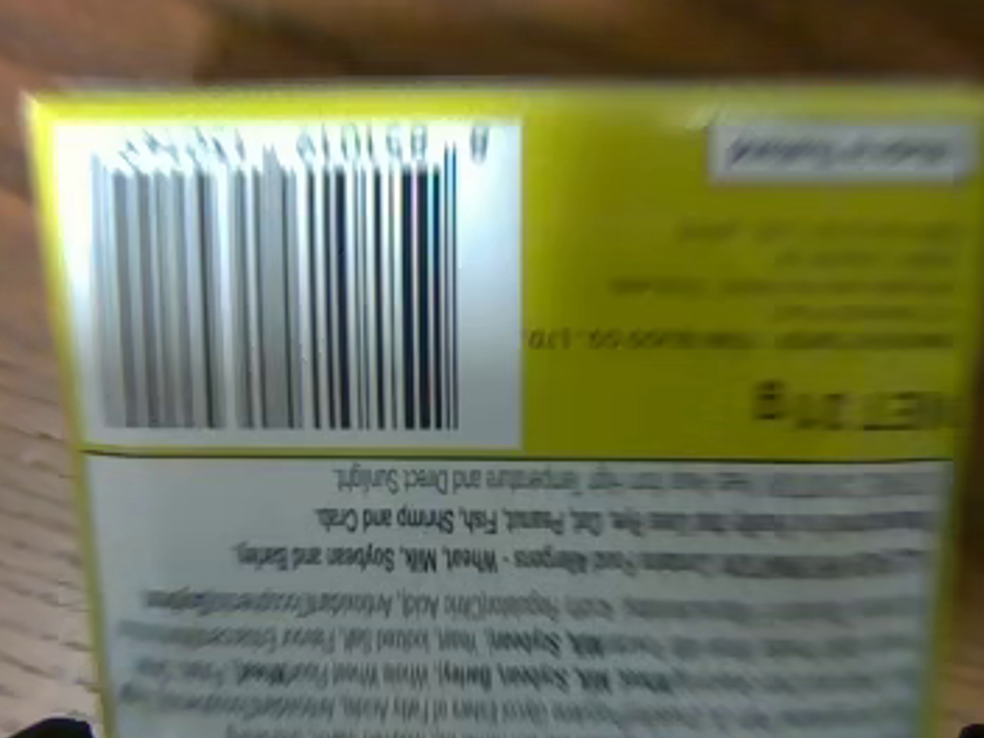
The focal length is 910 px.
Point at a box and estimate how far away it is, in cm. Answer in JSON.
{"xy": [521, 339], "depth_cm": 7.5}
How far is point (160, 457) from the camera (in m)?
0.08
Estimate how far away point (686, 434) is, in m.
0.08
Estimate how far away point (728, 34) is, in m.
0.10
